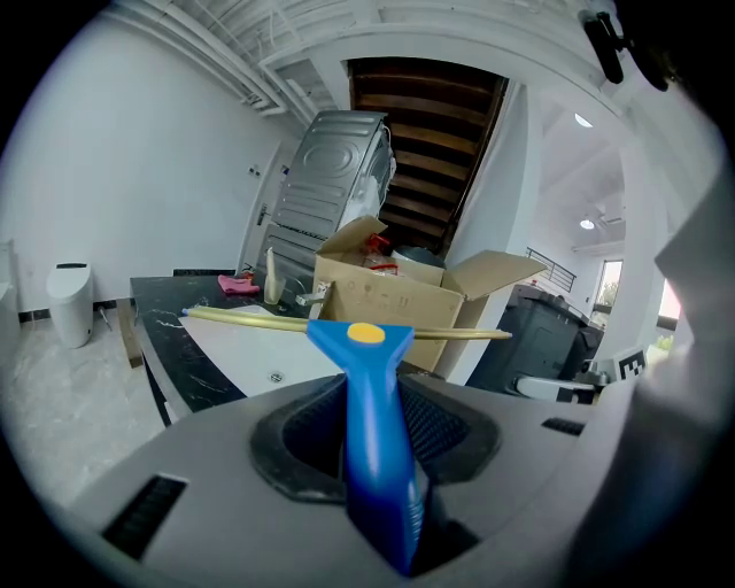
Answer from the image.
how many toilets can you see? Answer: there's one toilet.
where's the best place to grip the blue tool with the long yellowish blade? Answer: around its blue handle
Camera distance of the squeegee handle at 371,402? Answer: Approx. 90 mm.
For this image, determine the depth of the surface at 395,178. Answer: Approx. 1773 mm.
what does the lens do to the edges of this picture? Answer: fisheye curving with black corners
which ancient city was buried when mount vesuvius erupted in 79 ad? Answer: pompeii
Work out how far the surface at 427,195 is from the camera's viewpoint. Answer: Approx. 1759 mm.
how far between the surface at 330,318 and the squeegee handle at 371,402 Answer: Approx. 566 mm.
